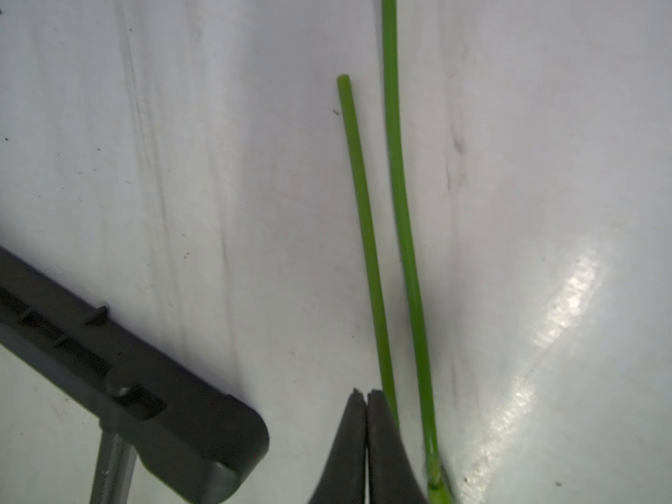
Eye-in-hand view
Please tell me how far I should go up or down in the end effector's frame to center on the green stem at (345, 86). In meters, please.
It's 0.090 meters up in the gripper's frame.
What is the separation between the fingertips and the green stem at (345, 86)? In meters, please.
The gap is 0.105 meters.
